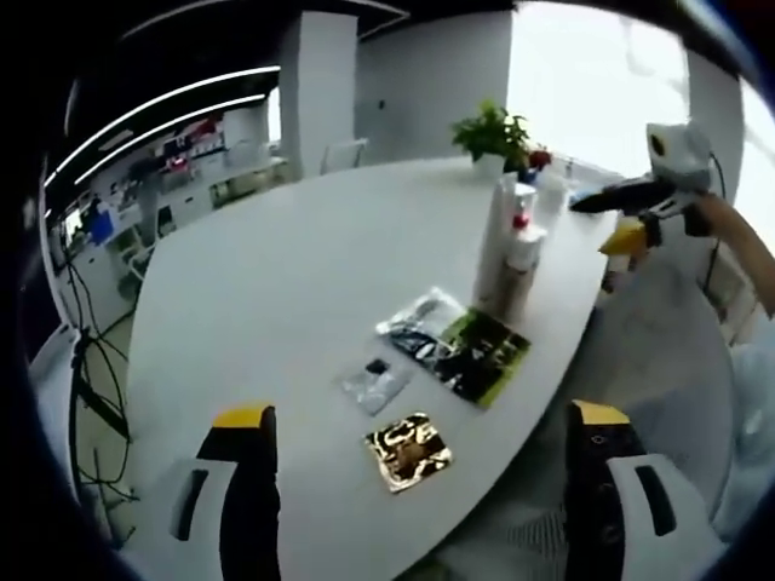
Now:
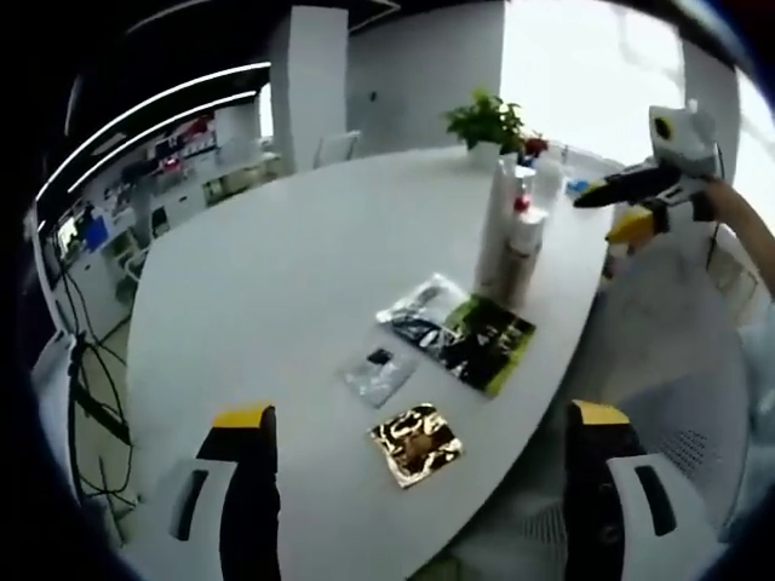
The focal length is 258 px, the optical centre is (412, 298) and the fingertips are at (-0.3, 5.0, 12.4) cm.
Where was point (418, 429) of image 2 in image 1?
[410, 438]
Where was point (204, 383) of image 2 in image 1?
[205, 382]
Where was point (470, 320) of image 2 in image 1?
[466, 334]
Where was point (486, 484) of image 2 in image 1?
[474, 492]
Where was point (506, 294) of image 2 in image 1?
[503, 310]
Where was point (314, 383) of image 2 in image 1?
[313, 388]
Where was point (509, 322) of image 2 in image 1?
[504, 337]
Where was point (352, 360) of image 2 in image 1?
[351, 368]
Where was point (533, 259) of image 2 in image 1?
[531, 275]
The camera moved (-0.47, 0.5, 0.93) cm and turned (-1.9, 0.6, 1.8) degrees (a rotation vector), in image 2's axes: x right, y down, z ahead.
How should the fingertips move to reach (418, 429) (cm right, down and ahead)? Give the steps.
Match in image 1: (410, 438)
Lens distortion: too large to triangulate
Estimated depth ≈ 20.2 cm
Right of the camera ≈ 0.5 cm
Down from the camera ≈ 11.3 cm
Offset = (right, down, depth) - fingertips = (0.5, 11.3, 20.2) - (-0.3, 5.0, 12.4) = (0.8, 6.3, 7.8) cm
Between the fingers? no
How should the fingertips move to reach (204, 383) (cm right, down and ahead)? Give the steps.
Match in image 1: (205, 382)
Lens distortion: too large to triangulate
Estimated depth ≈ 21.6 cm
Right of the camera ≈ -24.6 cm
Down from the camera ≈ 10.0 cm
Offset = (right, down, depth) - fingertips = (-24.6, 10.0, 21.6) - (-0.3, 5.0, 12.4) = (-24.3, 5.0, 9.2) cm
Between the fingers? no
